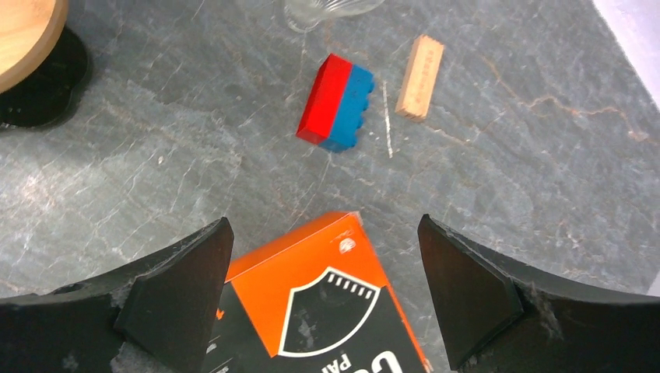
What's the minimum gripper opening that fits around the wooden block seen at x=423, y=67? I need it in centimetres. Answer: 2.7cm
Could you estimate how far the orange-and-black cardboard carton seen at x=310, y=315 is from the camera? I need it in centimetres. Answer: 21.4cm
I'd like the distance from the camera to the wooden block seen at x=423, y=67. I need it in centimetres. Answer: 29.9cm
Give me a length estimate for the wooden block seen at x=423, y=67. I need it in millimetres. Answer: 77mm
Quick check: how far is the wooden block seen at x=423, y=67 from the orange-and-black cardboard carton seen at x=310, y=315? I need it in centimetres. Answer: 22.8cm
